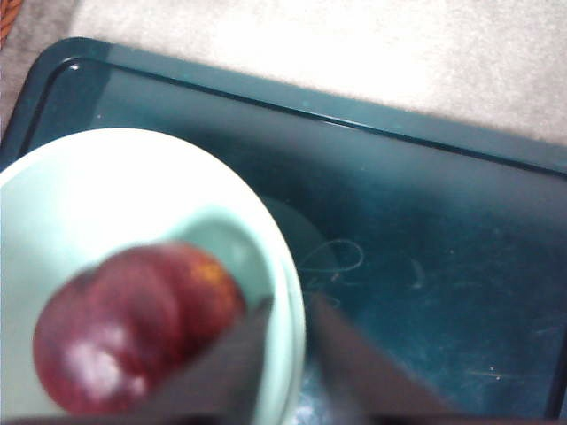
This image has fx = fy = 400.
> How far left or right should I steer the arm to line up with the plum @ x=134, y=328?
left: 0.04 m
